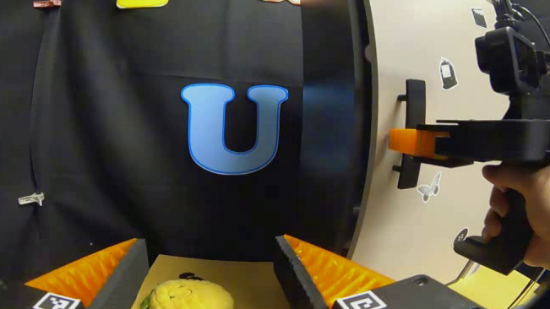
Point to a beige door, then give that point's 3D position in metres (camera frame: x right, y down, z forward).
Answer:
[414, 35], at (0.209, -0.173, 0.311)

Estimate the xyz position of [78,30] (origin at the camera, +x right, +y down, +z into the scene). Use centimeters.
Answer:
(-59.6, -42.5, 58.4)

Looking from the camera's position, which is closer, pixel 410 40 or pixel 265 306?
pixel 410 40

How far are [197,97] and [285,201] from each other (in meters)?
0.460

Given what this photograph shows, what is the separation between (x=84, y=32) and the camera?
596mm

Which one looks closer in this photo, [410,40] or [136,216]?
[410,40]

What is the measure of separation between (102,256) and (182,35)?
761 mm

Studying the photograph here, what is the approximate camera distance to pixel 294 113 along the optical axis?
811 mm

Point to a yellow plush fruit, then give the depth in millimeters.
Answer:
[187, 305], 478 millimeters

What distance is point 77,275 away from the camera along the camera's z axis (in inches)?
3.56

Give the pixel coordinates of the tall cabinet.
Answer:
[334,86]

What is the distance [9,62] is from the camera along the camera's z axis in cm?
42.1

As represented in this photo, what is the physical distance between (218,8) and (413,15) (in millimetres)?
621

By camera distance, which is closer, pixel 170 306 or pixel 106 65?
pixel 170 306

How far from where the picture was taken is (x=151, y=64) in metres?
0.684

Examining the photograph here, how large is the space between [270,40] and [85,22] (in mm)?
604

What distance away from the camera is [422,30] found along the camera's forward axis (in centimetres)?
31.1

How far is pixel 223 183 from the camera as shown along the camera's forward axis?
0.805m

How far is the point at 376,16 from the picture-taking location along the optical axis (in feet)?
1.005

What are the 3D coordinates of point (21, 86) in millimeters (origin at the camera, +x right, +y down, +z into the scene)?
(-711, -193, 491)
